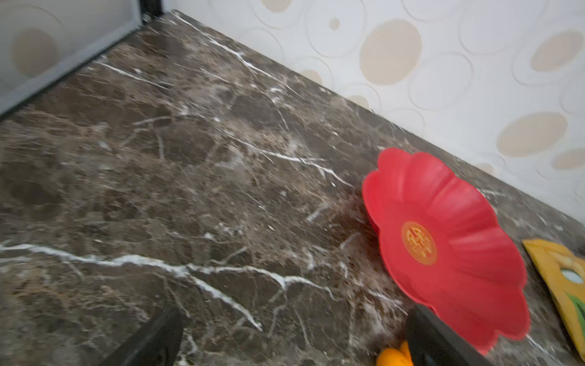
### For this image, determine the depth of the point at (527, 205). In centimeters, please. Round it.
about 52 centimeters

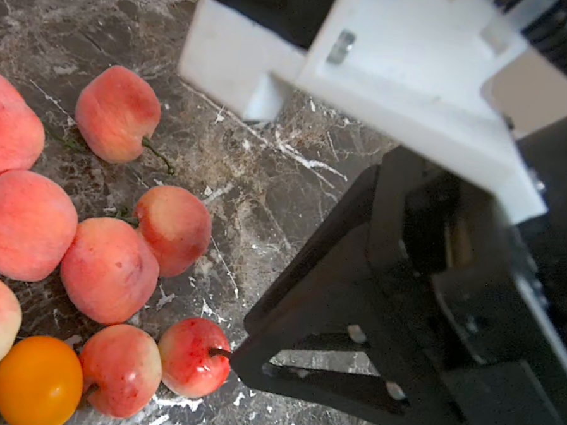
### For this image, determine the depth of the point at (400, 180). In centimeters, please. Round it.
about 14 centimeters

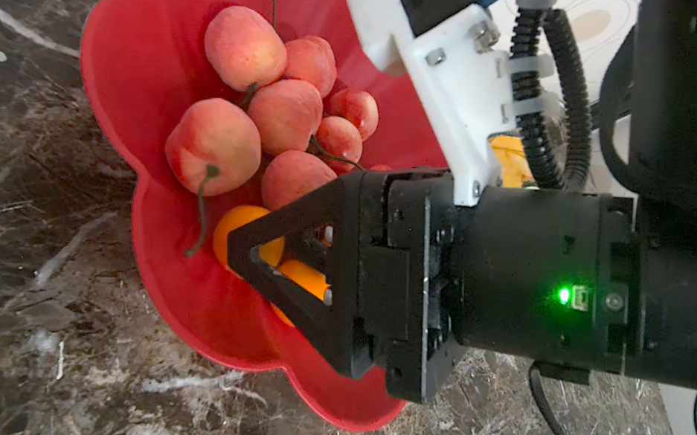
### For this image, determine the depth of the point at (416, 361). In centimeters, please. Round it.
about 15 centimeters

